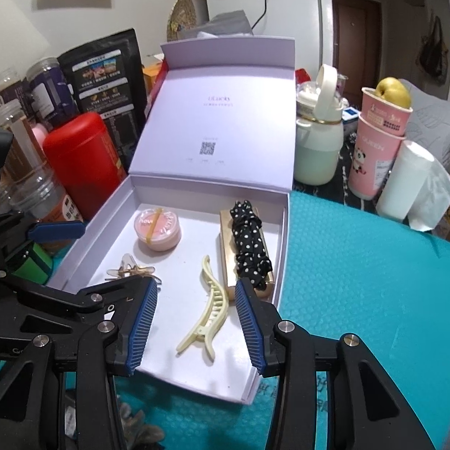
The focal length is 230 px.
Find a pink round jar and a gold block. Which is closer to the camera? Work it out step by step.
Pink round jar: at (156, 226), depth ≈ 26.6 cm
Gold block: at (228, 244), depth ≈ 23.0 cm
Depths: 23.0 < 26.6
Closer: gold block
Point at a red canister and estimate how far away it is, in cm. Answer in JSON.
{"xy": [82, 156], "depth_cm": 26.8}
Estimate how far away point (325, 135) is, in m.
0.266
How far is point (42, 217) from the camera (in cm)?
25.0
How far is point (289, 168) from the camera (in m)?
0.249
